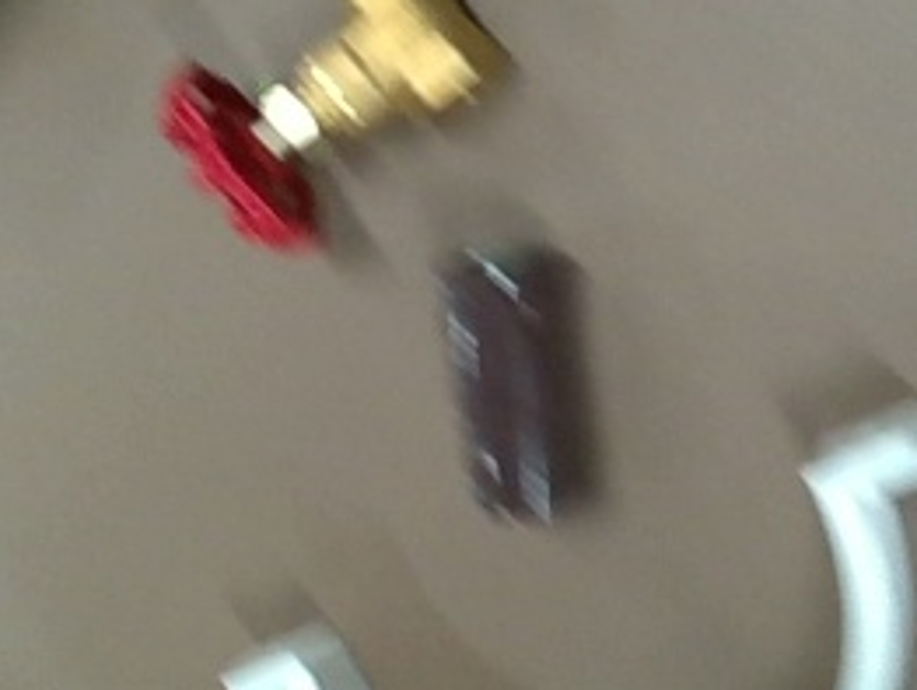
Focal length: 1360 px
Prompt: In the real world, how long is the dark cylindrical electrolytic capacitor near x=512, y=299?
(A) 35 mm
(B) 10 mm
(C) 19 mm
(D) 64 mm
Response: (D)

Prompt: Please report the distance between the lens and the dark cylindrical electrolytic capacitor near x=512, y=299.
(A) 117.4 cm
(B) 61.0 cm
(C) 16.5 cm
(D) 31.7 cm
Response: (D)

